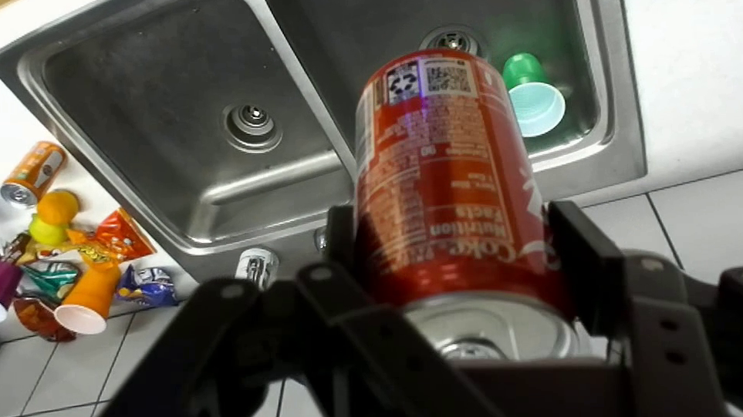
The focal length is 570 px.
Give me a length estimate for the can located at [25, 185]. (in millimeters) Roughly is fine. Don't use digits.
One hundred fifteen millimetres
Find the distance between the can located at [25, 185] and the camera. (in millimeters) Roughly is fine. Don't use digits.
Eight hundred sixty-one millimetres
